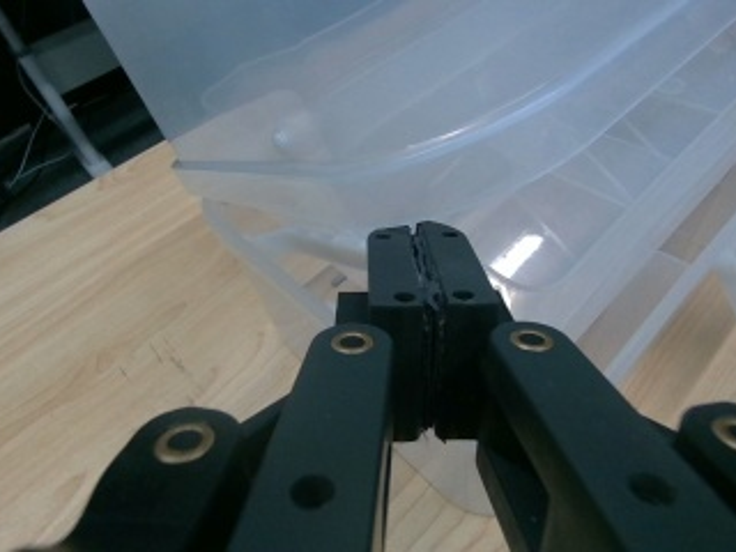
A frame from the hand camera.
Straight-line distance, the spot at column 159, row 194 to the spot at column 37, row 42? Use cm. approx. 135.0 cm
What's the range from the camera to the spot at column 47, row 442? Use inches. approx. 10.8 in
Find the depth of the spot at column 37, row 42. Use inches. approx. 54.2 in
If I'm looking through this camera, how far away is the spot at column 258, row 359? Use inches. approx. 11.4 in
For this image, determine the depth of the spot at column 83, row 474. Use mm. approx. 258 mm
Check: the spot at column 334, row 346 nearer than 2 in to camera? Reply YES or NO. NO
